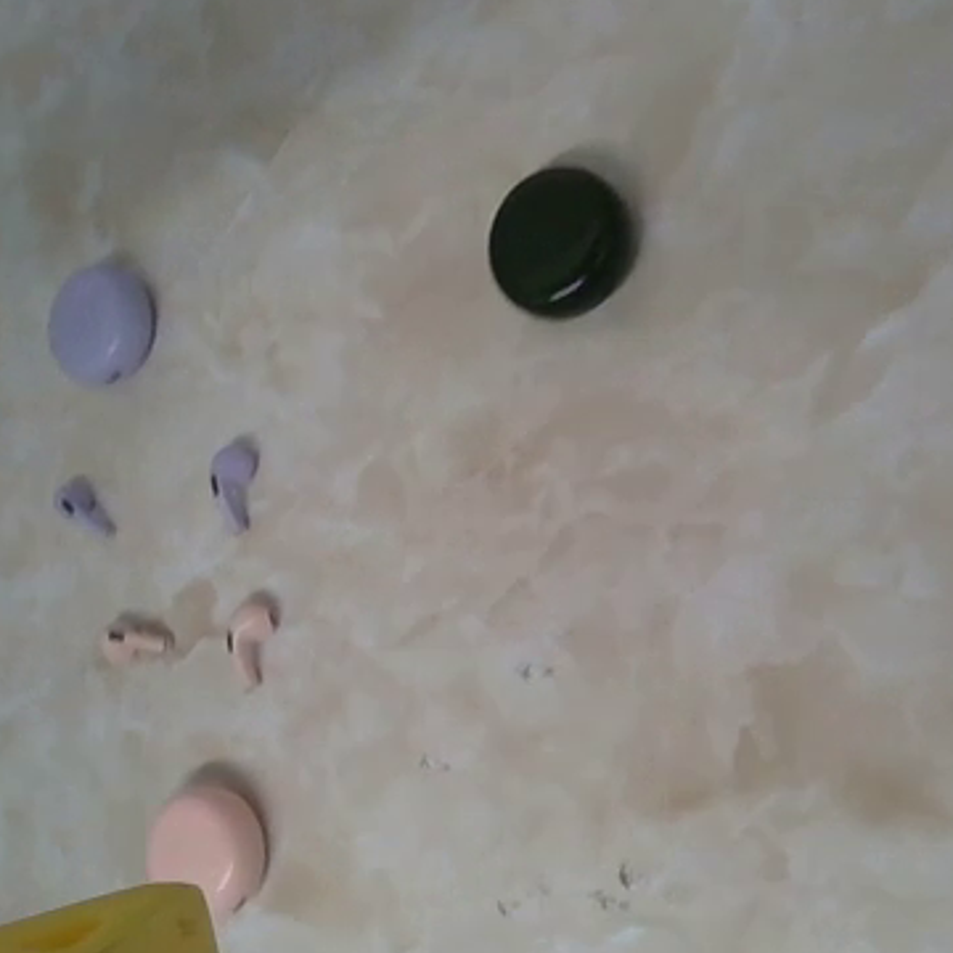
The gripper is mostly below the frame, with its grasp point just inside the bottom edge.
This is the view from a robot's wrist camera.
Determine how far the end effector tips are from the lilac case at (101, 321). My estimate: 40.6 cm.
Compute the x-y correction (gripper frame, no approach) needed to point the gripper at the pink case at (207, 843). It's 14.9 cm to the left and 19.4 cm down.
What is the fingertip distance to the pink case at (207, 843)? Something like 33.4 cm.
